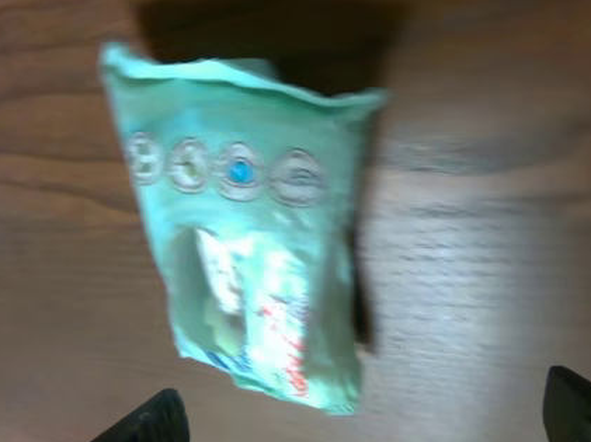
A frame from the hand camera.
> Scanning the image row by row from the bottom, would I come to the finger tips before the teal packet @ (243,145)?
Yes.
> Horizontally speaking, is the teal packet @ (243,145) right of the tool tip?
No
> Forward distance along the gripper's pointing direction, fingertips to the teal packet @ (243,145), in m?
The approach-axis offset between the TCP and the teal packet @ (243,145) is 0.035 m.
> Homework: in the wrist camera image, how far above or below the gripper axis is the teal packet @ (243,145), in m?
In the wrist camera image, the vertical offset of the teal packet @ (243,145) from the gripper's pointing line is 0.049 m up.
